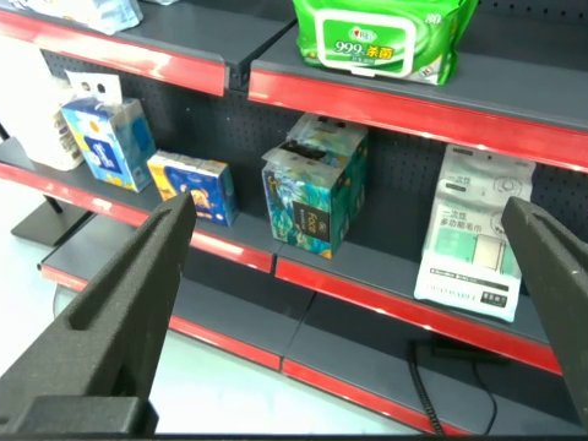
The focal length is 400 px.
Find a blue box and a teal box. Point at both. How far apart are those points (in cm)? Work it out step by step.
Blue box: pixel (181, 173), depth ≈ 73.8 cm
Teal box: pixel (108, 126), depth ≈ 75.8 cm
Gap in the image plane ≈ 17.2 cm
Depth gap = 75.8 − 73.8 = 2.0 cm
Straight-line distance = √(gap in the image plane² + depth gap²) = √(17.2² + 2.0²) = 17.3 cm
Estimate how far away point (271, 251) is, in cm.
76.7
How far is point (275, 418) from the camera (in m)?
0.961
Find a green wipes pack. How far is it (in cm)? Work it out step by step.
Location: (369, 37)
Edge pixels: (298, 42), (457, 42)
Apparent span = 457 − 298 = 159 px
True span ≈ 18.1 cm
Distance = focal length × true span ÷ apparent span = 400 × 18.1 ÷ 159 = 45.5 cm
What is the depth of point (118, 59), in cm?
54.8
